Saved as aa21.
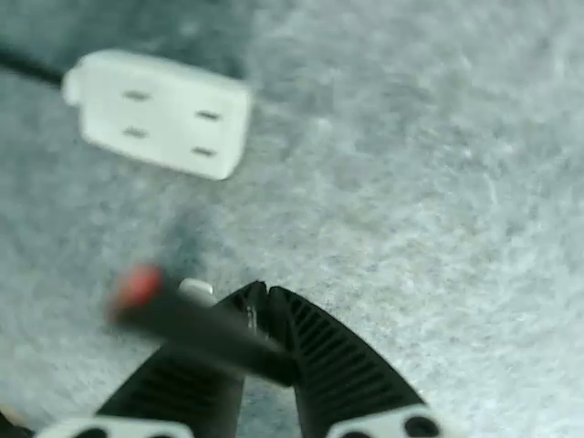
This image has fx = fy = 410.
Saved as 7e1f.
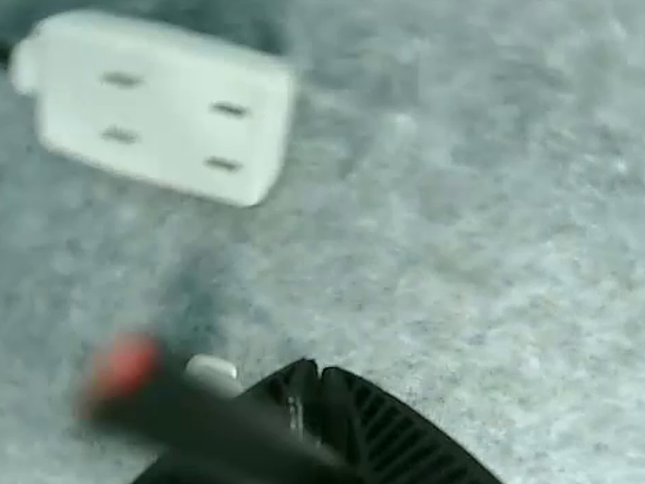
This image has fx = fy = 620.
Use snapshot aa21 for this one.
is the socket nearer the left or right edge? Left.
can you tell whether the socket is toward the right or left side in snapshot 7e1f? Left.
